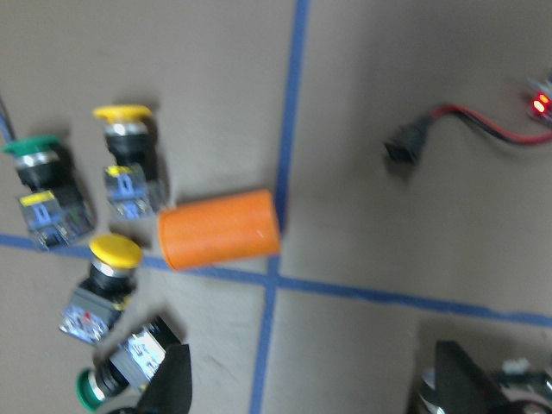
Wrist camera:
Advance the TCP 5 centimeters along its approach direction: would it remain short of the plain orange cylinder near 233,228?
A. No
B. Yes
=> B
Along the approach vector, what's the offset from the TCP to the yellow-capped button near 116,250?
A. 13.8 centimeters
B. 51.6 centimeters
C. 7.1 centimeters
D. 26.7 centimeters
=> A
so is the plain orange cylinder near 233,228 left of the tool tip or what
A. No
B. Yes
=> B
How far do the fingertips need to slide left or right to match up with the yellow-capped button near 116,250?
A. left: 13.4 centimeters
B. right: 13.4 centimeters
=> A
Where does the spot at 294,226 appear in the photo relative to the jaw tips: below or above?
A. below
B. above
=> B
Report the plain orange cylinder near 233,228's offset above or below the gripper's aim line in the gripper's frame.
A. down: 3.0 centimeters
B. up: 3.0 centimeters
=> B
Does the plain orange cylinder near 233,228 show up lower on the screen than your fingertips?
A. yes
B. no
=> B
